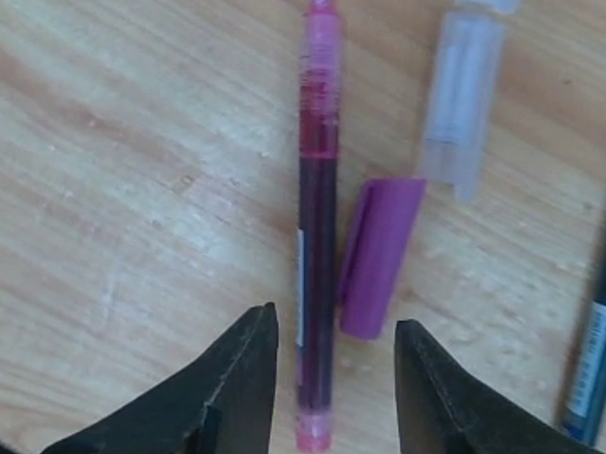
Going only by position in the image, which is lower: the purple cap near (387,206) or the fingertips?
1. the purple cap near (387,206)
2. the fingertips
2.
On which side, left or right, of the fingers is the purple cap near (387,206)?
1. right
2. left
1.
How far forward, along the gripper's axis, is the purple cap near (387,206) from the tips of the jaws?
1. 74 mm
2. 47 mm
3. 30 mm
3.
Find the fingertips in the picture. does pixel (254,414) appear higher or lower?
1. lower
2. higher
1.
